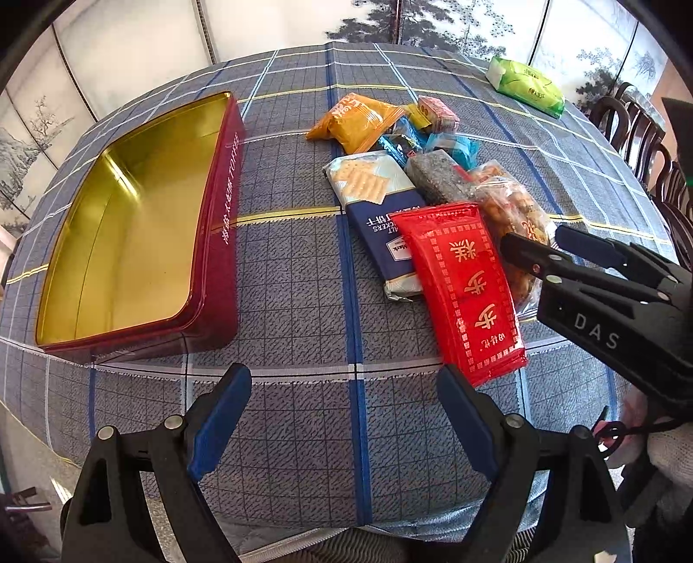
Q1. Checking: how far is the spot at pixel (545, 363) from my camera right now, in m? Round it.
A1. 0.14 metres

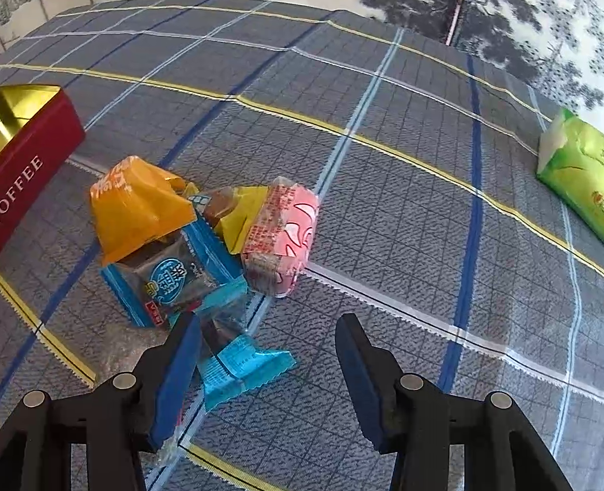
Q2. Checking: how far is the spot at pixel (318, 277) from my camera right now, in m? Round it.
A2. 0.17 metres

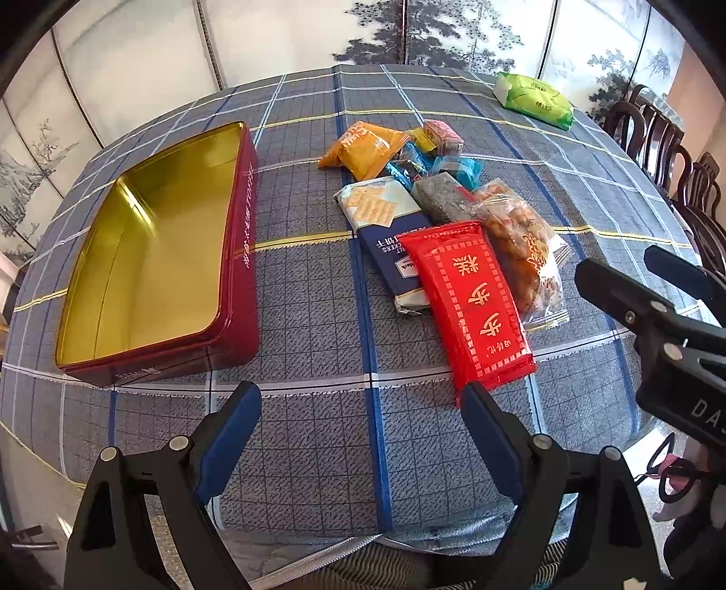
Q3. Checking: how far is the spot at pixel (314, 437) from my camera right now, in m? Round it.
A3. 0.14 metres

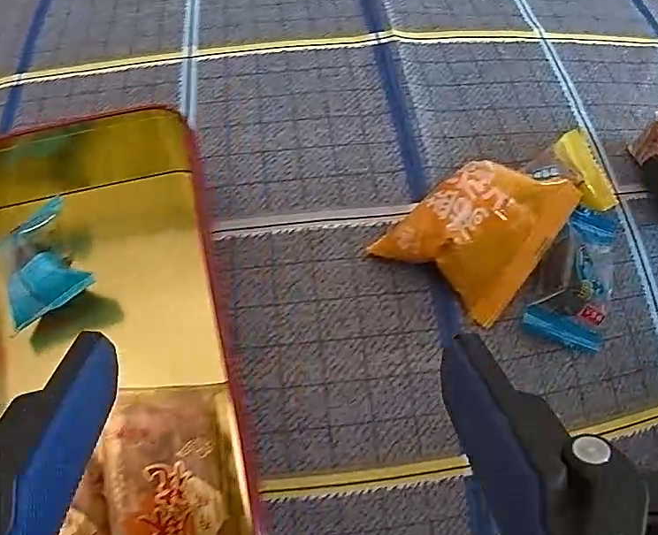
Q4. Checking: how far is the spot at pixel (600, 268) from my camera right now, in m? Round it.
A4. 0.21 metres

